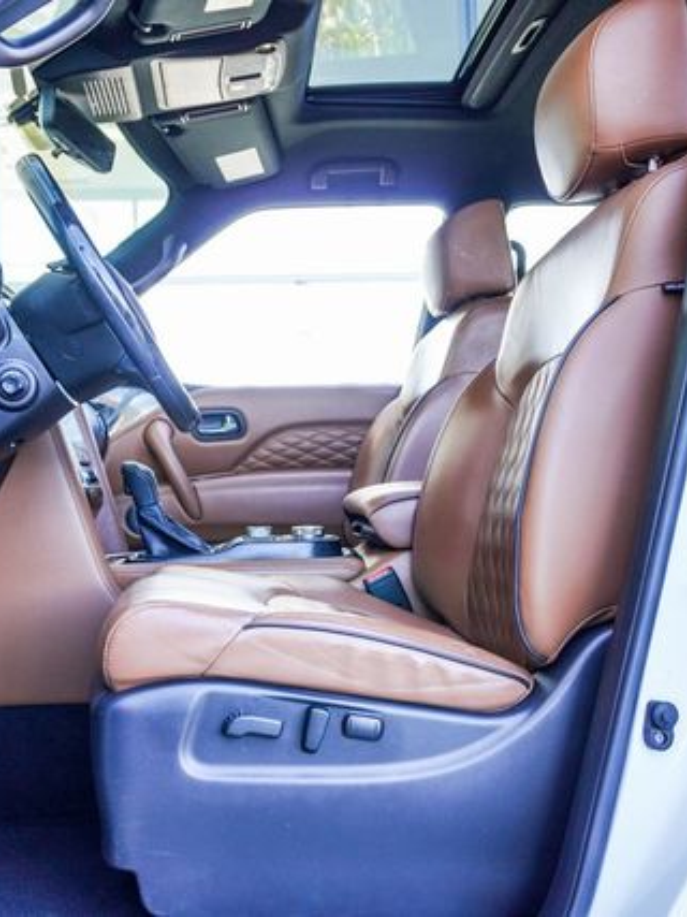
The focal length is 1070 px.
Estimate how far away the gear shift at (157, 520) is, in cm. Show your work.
Opposite edges: (122, 463), (194, 556)
Actual size ≈ 18.4 cm
Size in pixels = √((194 − 122)² + (556 − 463)²) = 118 px
Depth = focal length × actual size / size in pixels = 1070 × 18.4 / 118 = 166.8 cm
